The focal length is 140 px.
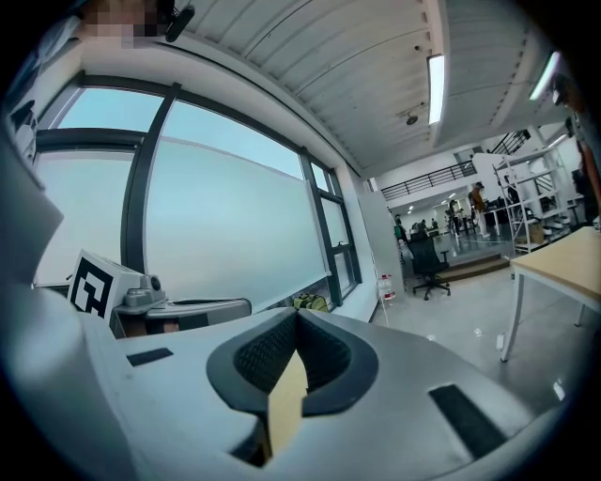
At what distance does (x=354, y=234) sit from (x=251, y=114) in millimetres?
2248

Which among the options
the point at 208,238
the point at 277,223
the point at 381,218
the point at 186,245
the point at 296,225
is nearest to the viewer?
the point at 186,245

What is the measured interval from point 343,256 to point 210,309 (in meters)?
2.363

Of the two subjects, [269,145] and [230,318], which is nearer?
[230,318]

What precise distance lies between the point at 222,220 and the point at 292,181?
987 millimetres

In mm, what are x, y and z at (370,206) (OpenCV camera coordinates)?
(1205, -539, 2158)

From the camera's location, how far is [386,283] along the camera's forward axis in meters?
1.841

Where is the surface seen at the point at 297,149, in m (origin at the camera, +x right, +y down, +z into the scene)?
(-0.004, -1.254, 1.805)

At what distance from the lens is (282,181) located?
4.709ft

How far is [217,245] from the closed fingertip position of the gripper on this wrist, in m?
0.871

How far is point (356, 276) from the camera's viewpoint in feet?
7.547

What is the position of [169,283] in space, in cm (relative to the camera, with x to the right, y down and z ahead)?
(-66.3, 23.1, 56.8)

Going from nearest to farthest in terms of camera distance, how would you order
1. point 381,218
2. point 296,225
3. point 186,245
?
point 186,245 < point 296,225 < point 381,218

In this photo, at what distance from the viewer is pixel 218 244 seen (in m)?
0.828

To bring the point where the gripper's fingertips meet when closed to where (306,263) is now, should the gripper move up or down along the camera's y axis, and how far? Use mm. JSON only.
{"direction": "down", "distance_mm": 200}

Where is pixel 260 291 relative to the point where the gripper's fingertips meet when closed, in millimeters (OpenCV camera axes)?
(-261, 331, 869)

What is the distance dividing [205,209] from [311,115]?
5.482 feet

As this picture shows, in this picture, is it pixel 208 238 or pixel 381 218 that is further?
pixel 381 218

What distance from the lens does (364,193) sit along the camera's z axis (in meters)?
3.119

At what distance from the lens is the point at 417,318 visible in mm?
1293

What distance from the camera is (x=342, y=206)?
2.424 metres

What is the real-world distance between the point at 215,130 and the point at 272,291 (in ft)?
4.841

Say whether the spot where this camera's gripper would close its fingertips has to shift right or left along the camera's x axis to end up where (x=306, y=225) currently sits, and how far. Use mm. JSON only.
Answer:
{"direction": "right", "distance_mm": 109}

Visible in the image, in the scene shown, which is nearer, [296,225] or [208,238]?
[208,238]

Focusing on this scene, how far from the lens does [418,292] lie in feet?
6.123

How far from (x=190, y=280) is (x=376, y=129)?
121.85 inches

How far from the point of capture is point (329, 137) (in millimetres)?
1848
